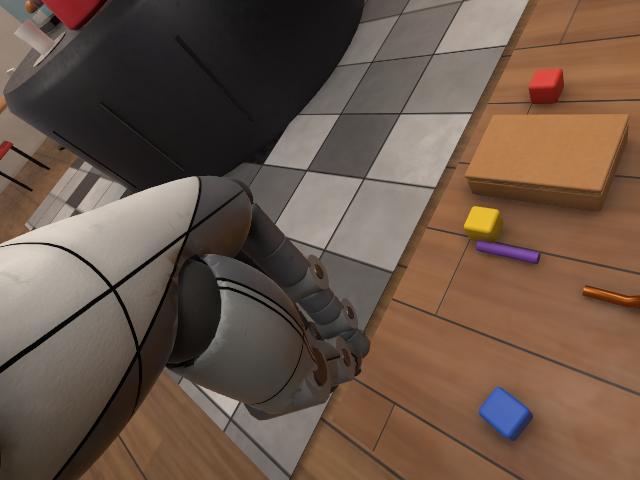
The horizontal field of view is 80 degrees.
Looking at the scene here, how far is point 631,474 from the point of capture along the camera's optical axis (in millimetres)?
275

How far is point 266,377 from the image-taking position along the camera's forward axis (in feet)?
0.319

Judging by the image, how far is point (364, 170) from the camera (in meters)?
1.746

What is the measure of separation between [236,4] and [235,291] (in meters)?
2.136

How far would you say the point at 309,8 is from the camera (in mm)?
2092

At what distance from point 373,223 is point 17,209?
16.985 ft

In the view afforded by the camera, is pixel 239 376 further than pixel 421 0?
No

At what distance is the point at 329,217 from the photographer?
5.630ft

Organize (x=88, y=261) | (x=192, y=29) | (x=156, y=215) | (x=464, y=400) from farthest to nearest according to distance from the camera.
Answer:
(x=192, y=29) → (x=464, y=400) → (x=156, y=215) → (x=88, y=261)

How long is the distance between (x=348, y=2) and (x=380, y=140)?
114.6 centimetres

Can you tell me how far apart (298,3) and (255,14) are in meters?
0.280

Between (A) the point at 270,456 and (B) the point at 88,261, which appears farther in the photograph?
(A) the point at 270,456

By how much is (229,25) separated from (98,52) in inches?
24.38

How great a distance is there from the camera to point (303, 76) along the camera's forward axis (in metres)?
2.203

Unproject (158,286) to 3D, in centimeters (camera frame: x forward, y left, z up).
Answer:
(7.3, 3.1, -0.9)

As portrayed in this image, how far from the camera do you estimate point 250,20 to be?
191.0cm

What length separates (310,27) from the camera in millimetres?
2129

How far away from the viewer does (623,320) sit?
1.053ft

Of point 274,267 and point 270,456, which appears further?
point 270,456

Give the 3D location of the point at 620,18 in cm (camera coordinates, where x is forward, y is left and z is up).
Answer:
(47.0, -37.2, 27.4)

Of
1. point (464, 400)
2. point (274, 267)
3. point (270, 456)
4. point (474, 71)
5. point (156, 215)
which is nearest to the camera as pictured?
point (156, 215)

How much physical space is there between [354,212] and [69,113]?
64.34 inches

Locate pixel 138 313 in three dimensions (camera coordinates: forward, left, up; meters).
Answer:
(0.067, 0.032, -0.013)
